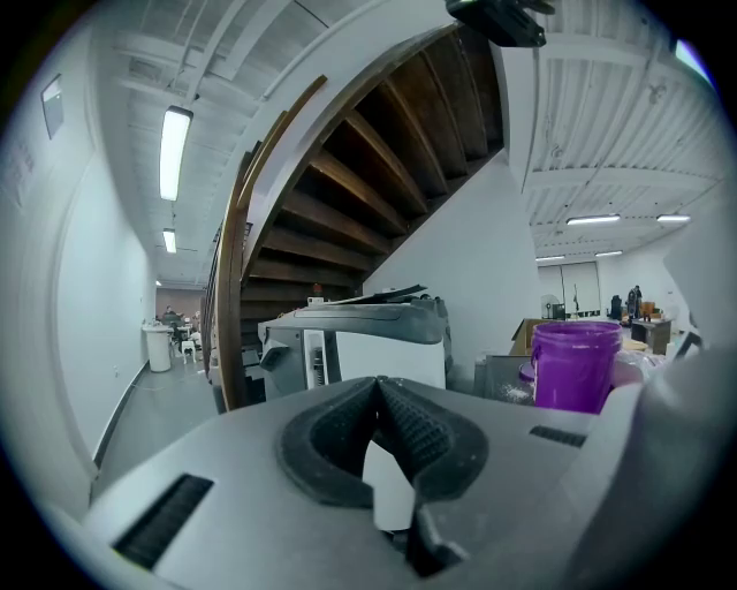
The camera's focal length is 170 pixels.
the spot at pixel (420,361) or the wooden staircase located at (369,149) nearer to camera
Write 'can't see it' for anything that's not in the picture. Measured from the camera, the closer of the spot at pixel (420,361) and the wooden staircase located at (369,149) is the spot at pixel (420,361).
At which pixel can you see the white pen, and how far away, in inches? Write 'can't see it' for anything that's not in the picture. can't see it
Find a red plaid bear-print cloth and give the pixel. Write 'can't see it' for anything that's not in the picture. can't see it
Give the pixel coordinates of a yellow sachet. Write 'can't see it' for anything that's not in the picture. can't see it
